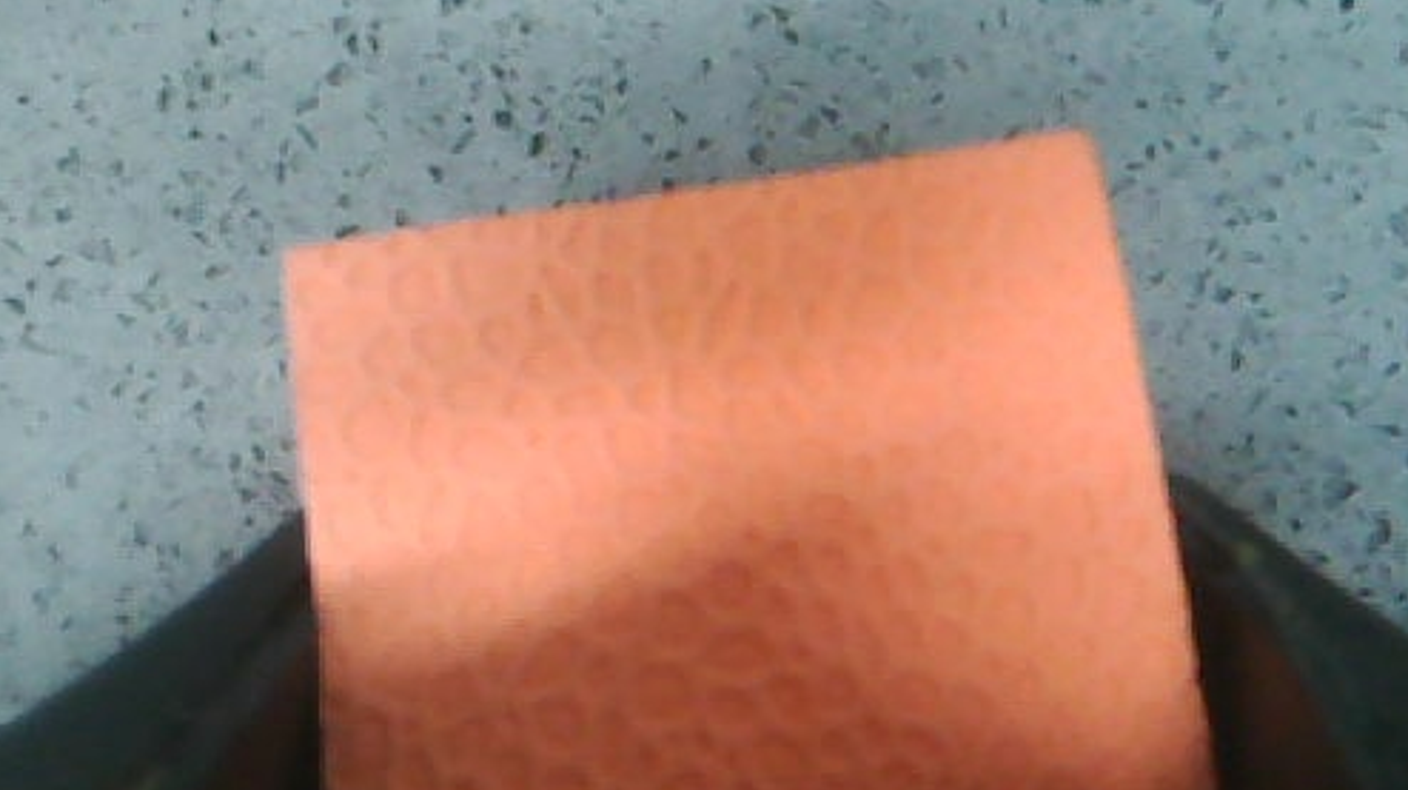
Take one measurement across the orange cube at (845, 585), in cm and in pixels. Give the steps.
Real span ≈ 5.8 cm
Edges: (319, 621), (1178, 563)
Span in pixels = √((1178 − 319)² + (621 − 563)²) = 861 px
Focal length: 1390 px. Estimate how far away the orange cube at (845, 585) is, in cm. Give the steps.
Distance = focal length × real span ÷ span in pixels = 1390 × 5.8 ÷ 861 = 9.4 cm
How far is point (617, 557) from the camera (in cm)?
9.4
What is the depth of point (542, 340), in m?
0.097
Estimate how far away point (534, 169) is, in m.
0.165
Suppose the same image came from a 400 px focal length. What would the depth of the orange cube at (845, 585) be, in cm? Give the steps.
Distance = focal length × real span ÷ span in pixels = 400 × 5.8 ÷ 861 = 2.7 cm
